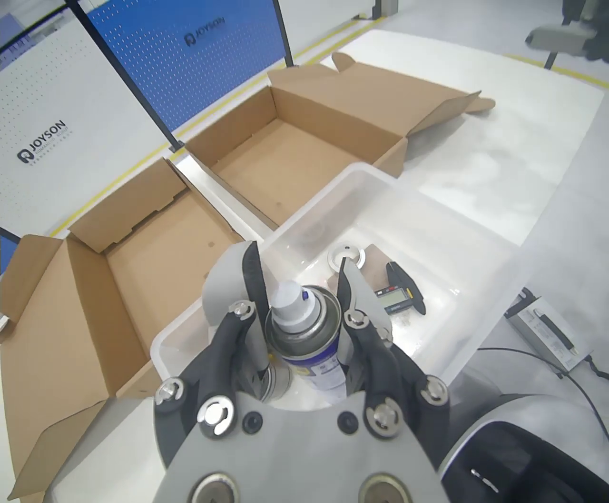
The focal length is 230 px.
In the depth comparison of the point at (532, 145) and the bin at pixel (456, 272), the closer one is the bin at pixel (456, 272).
From where the picture was taken, the table at pixel (500, 142) is about 35.4 centimetres away.
The point at (321, 271) lies at roughly 31.3 centimetres from the camera.
Ranking the spray can at pixel (305, 329) and the point at (371, 130) by depth, the farther comes out as the point at (371, 130).
The range from the camera to the point at (263, 138) is 47.5 centimetres.
The table at pixel (500, 142) and the bin at pixel (456, 272) sit about 27.1 centimetres from each other.
Looking at the point at (500, 241) and the point at (375, 213), the camera sits closer to the point at (500, 241).
